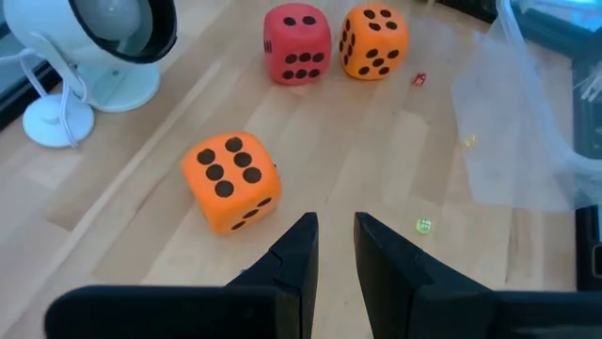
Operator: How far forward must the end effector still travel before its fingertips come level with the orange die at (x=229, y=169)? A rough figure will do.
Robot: approx. 19 centimetres
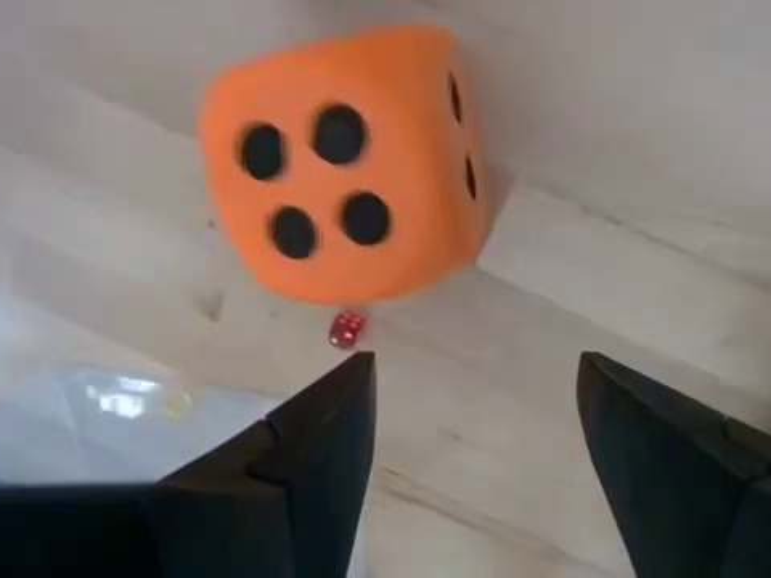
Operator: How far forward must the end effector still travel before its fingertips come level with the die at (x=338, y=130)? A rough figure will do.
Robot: approx. 6 centimetres
